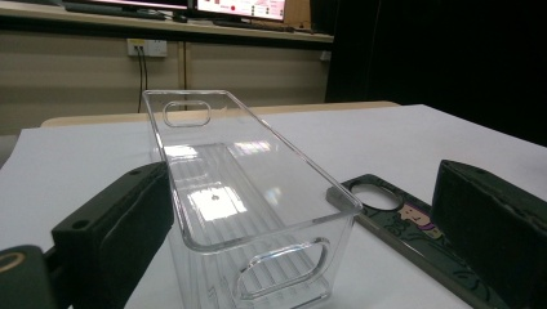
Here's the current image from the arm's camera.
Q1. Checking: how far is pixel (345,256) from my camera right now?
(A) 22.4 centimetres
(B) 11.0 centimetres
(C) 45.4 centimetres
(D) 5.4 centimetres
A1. (A)

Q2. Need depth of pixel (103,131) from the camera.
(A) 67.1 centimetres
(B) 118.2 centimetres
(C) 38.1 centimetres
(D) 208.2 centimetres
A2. (C)

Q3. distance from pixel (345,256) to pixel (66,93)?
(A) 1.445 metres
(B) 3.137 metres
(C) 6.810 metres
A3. (A)

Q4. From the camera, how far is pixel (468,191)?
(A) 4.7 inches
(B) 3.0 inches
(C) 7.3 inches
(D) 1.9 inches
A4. (B)

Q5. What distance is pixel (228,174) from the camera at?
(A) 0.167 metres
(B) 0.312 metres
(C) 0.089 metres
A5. (B)

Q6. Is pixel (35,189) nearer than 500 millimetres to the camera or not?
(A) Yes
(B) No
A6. (A)

